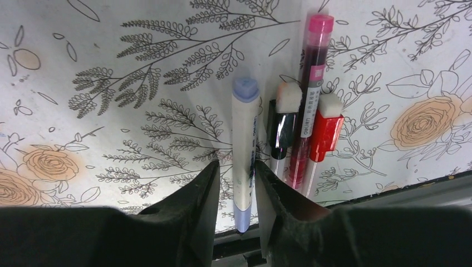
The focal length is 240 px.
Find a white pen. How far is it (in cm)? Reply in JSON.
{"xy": [245, 101], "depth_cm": 11.0}
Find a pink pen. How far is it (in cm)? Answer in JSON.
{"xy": [321, 21], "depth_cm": 9.4}
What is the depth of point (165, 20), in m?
0.095
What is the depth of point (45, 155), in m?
0.132
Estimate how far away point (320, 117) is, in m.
0.121
